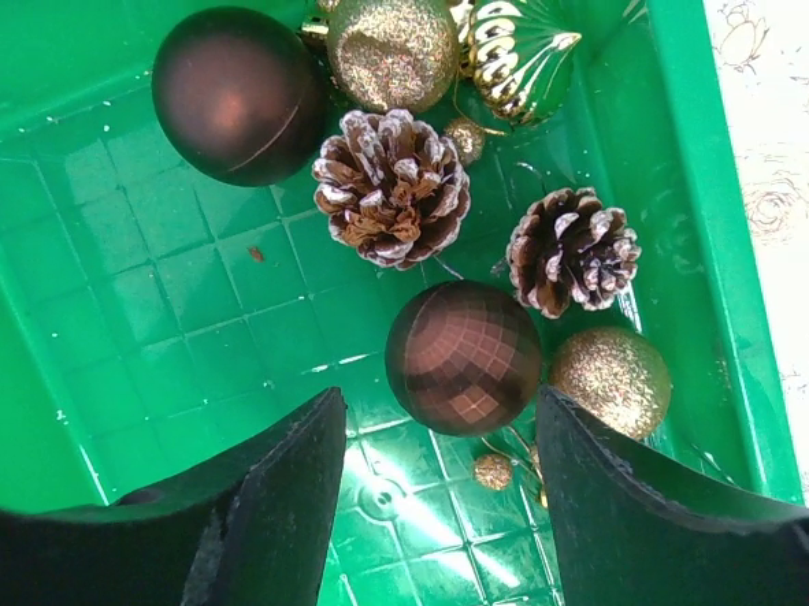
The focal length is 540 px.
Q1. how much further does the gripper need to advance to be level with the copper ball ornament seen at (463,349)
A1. Around 8 mm

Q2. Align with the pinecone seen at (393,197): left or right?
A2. Left

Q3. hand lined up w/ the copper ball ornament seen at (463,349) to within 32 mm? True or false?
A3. True

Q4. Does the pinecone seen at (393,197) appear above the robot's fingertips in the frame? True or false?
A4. True

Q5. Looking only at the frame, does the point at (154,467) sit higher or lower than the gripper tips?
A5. Lower

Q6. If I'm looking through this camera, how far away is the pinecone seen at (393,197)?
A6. Around 145 mm

